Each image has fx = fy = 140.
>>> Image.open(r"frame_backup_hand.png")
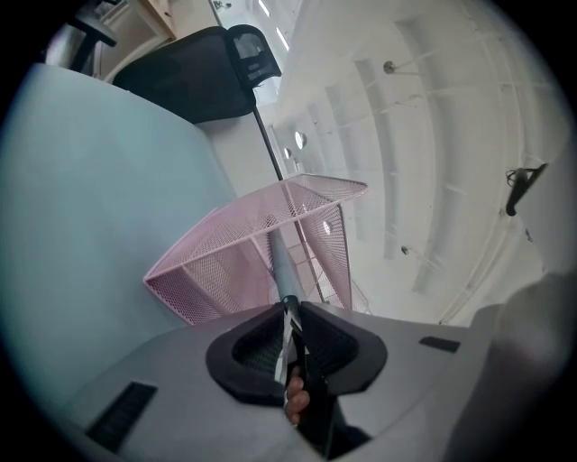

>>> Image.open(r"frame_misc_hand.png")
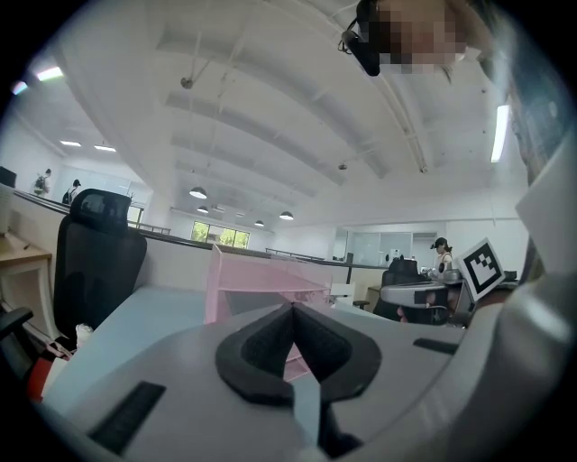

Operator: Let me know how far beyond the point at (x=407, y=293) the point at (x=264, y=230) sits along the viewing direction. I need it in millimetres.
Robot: 5632 millimetres
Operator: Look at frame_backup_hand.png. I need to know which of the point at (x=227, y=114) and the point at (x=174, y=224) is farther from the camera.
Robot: the point at (x=227, y=114)
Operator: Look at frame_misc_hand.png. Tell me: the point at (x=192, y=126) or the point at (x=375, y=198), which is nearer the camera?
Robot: the point at (x=192, y=126)
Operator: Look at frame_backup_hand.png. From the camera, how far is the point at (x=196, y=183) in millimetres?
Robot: 307 millimetres
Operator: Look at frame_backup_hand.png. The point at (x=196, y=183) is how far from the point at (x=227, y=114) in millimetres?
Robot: 302 millimetres
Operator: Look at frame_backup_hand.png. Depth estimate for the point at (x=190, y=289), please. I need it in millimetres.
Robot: 191 millimetres
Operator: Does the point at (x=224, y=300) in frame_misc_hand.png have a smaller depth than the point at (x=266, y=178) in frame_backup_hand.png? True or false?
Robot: true
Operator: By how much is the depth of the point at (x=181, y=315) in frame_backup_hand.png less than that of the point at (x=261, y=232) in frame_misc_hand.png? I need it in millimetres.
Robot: 5594 millimetres
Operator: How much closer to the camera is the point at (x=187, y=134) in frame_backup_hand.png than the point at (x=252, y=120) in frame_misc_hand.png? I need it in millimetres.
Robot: 2058 millimetres
